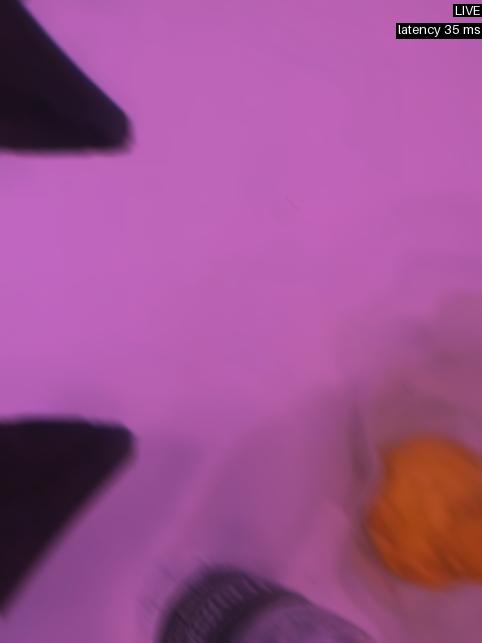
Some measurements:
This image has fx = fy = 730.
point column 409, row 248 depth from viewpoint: 43.0 cm.
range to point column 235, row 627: 27.5 cm.
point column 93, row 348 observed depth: 33.5 cm.
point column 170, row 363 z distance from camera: 35.2 cm.
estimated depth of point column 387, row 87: 42.8 cm.
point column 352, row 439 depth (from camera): 40.2 cm.
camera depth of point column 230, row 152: 37.4 cm.
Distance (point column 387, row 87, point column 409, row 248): 9.8 cm.
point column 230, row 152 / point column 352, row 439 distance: 16.7 cm.
